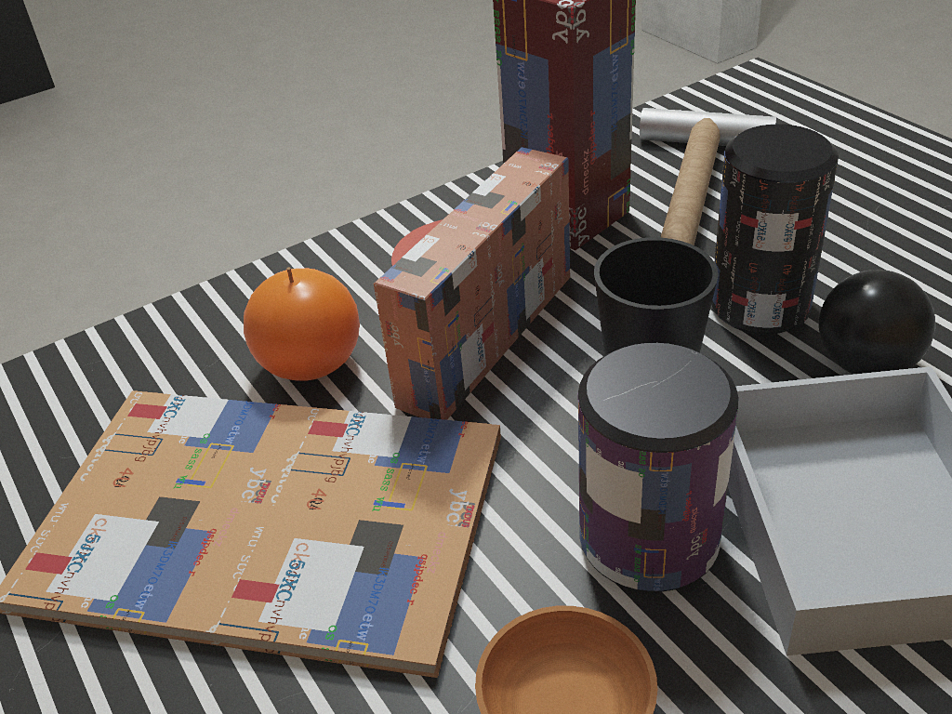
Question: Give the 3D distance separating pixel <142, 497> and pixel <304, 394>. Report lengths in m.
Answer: Approx. 0.123 metres

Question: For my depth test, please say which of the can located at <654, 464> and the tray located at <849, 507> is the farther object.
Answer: The tray

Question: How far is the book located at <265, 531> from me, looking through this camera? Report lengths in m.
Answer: Approx. 0.550 metres

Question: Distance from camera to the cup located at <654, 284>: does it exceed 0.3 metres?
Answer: Yes

